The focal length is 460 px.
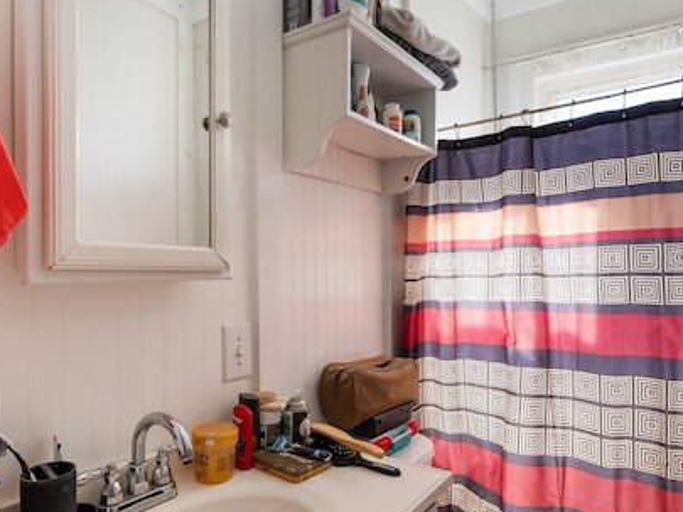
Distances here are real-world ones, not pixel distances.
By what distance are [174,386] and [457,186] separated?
1.19m

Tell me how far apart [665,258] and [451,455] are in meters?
0.94

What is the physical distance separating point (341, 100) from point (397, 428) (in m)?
0.94

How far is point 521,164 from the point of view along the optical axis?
157 centimetres

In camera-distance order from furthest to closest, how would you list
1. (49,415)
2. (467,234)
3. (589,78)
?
(589,78)
(467,234)
(49,415)

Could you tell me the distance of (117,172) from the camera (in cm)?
83

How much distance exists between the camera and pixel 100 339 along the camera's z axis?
835 millimetres

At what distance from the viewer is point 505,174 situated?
159 cm

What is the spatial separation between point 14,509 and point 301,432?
1.77 feet

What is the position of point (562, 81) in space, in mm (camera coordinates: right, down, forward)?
(1083, -846, 2336)

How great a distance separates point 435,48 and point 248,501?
1355mm

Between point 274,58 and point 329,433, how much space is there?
936 mm

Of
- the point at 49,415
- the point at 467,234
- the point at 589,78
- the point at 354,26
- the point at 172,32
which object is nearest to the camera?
the point at 49,415

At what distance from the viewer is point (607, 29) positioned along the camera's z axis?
88.1 inches

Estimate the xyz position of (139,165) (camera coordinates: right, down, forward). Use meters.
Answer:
(-0.38, -0.16, 0.87)

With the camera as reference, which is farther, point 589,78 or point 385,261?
point 589,78

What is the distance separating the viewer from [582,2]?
7.54 ft

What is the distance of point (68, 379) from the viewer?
0.79 meters

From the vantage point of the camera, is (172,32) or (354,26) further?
(354,26)

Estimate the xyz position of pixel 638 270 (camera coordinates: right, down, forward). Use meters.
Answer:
(0.87, 0.05, 1.35)

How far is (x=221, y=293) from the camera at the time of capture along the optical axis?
107 centimetres

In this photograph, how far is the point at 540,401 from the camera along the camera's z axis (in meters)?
1.47
